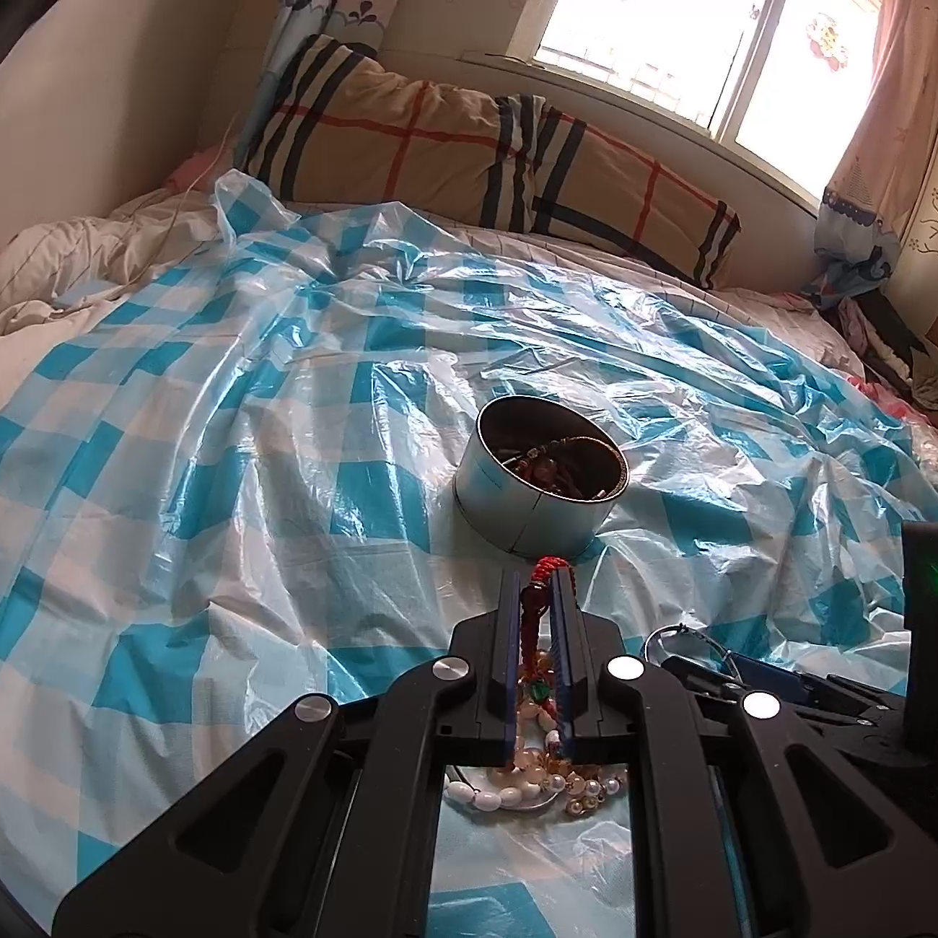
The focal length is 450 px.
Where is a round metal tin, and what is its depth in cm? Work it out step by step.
Pixel: (523, 512)
Endpoints: (472, 436), (601, 523)
Size in the image = sqrt((601 - 472)^2 + (523 - 436)^2) = 156 px
Actual size: about 8.7 cm
Distance from the camera = focal length * actual size / size in the image = 450 * 8.7 / 156 = 25.1 cm
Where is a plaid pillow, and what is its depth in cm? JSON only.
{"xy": [458, 145], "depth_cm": 71.6}
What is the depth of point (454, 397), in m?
0.335
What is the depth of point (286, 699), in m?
0.132
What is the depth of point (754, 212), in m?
1.040
